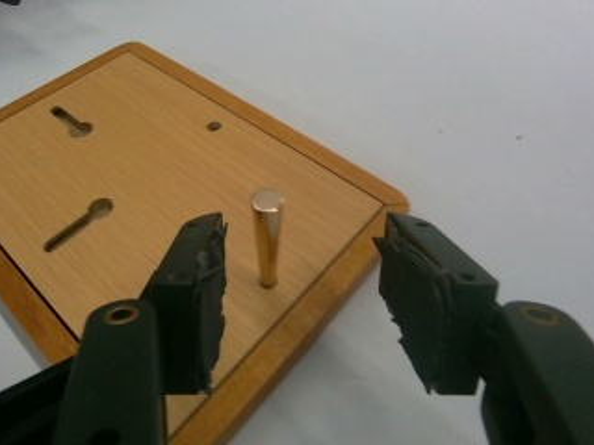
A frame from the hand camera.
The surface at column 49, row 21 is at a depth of 26 centimetres.
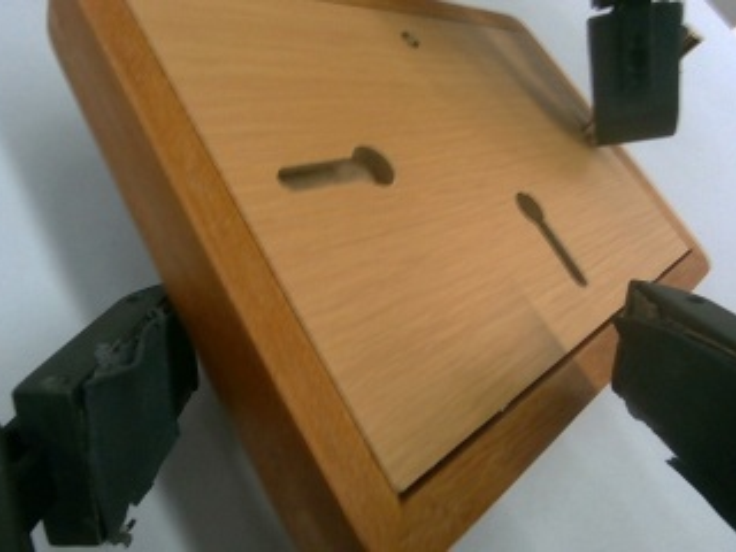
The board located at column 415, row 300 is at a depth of 8 centimetres.
